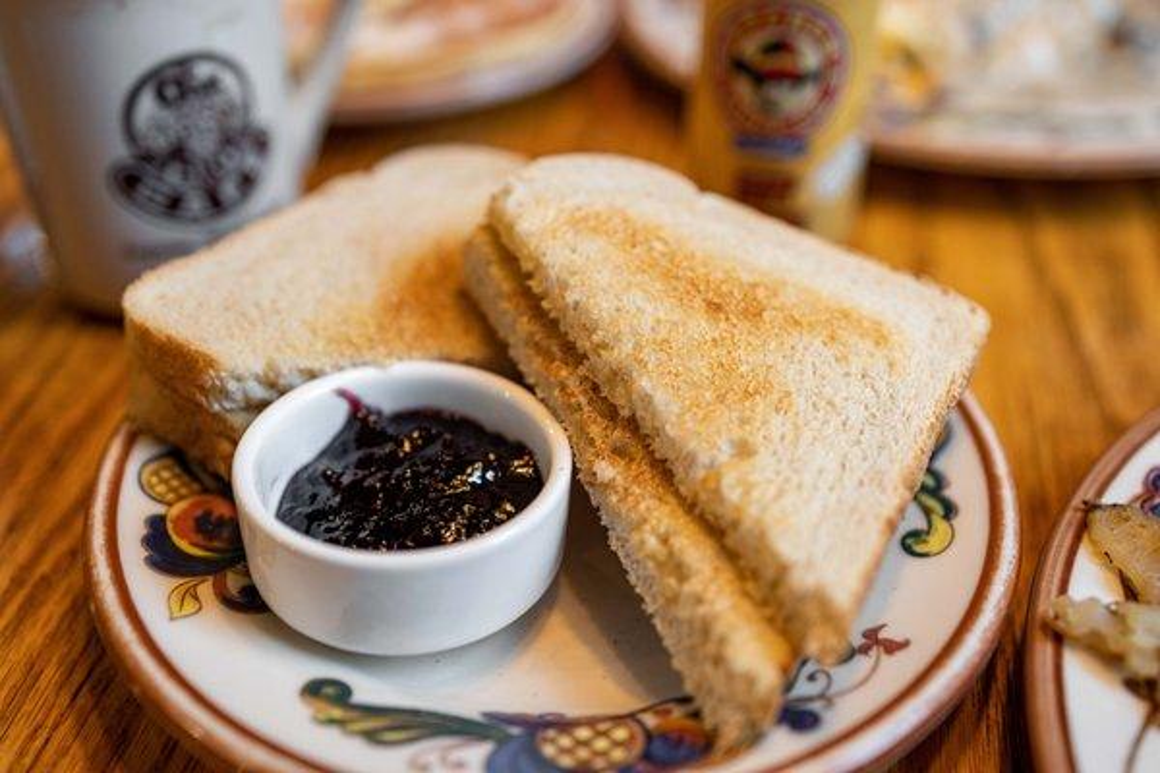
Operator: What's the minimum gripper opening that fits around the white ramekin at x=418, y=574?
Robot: roughly 0.068 metres
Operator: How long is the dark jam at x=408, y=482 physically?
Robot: roughly 0.055 metres
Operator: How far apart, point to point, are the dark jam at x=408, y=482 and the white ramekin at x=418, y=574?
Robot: roughly 0.028 metres
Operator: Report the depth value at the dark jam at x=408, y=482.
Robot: roughly 0.357 metres
